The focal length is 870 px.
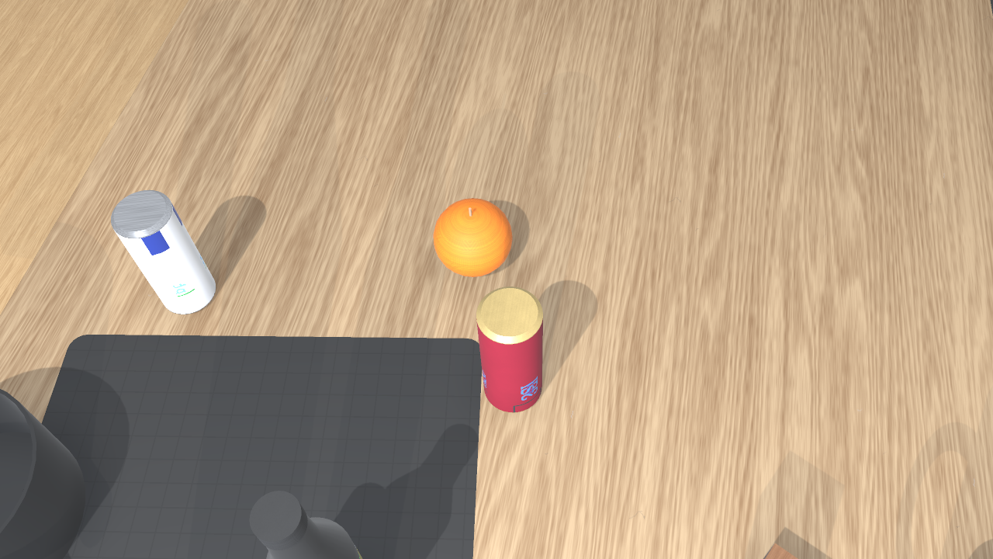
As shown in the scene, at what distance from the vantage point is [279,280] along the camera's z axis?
87.6 centimetres

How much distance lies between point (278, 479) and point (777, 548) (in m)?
0.416

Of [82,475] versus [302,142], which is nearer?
[82,475]

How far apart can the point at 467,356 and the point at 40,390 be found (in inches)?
15.77

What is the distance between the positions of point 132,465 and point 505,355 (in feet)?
1.162

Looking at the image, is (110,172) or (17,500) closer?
(17,500)

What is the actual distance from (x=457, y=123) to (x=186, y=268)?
1.127ft

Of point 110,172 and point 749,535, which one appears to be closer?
point 749,535

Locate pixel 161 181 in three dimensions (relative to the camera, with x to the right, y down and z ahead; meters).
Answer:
(-0.366, -0.107, 0.955)

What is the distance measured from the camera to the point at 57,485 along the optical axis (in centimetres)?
70.8

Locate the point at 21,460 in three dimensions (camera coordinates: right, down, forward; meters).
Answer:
(-0.421, 0.161, 0.774)

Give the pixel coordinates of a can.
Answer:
(164, 251)

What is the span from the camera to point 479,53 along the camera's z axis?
3.436ft

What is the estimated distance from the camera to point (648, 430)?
0.773m

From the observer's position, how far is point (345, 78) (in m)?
1.033

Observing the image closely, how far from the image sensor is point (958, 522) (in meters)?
0.717

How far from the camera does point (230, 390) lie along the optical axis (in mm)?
810

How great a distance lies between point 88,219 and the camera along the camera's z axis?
3.048 ft
